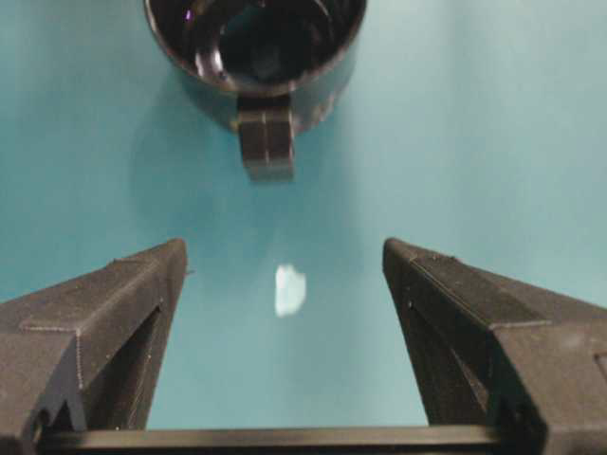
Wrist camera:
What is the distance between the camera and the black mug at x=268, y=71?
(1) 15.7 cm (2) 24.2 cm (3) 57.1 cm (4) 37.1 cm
2
